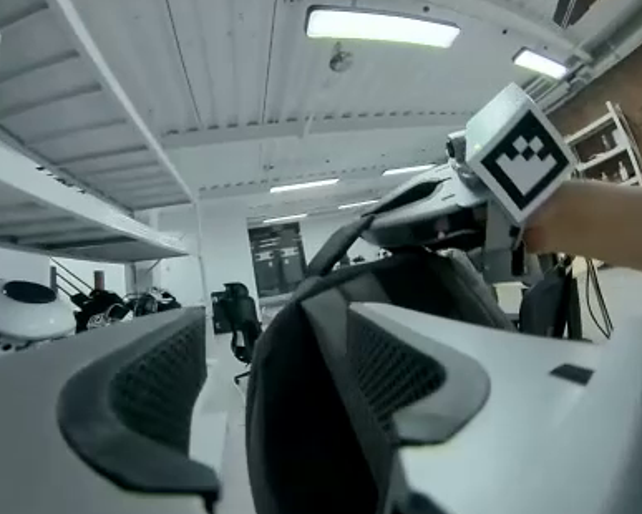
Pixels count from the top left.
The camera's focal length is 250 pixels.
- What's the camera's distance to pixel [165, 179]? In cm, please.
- 127.0 centimeters
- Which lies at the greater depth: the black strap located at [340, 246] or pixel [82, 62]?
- Pixel [82, 62]
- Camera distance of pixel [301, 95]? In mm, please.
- 2295 millimeters
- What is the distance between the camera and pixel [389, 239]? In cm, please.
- 25.3 centimeters
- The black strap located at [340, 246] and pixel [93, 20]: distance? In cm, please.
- 207.3 centimeters
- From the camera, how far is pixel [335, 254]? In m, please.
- 0.224 meters
